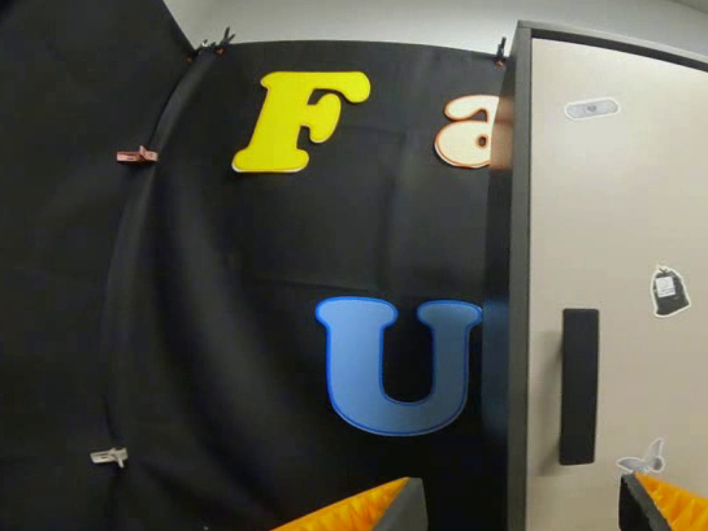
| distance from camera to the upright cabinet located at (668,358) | 11 inches |
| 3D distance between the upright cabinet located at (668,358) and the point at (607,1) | 57 inches |
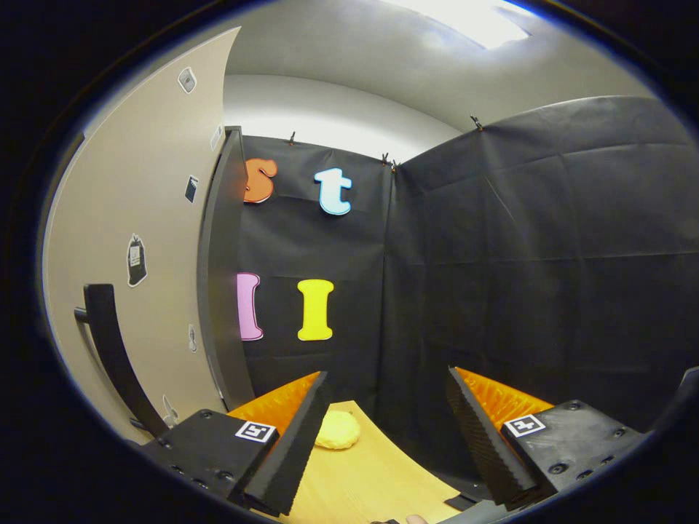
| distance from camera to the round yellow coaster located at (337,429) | 19 inches |
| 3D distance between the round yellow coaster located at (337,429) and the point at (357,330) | 22 inches |
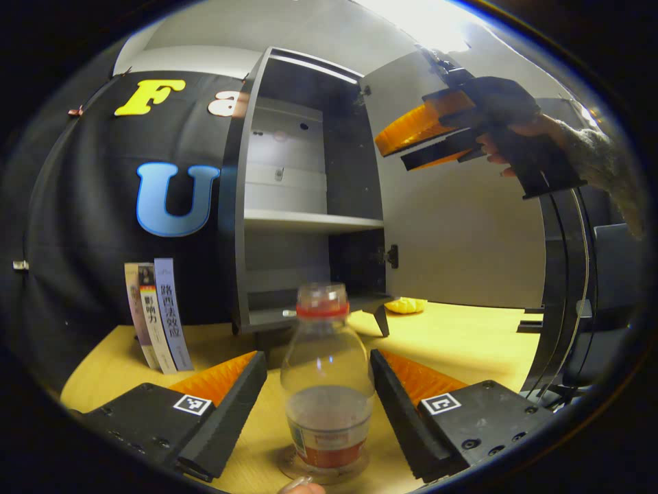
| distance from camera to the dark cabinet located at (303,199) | 28 inches |
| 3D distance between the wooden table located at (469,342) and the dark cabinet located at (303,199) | 28 inches |
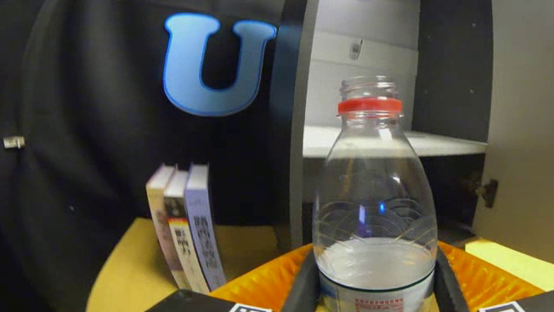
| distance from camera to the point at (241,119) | 29 inches |
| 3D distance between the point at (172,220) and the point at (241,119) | 17 inches |
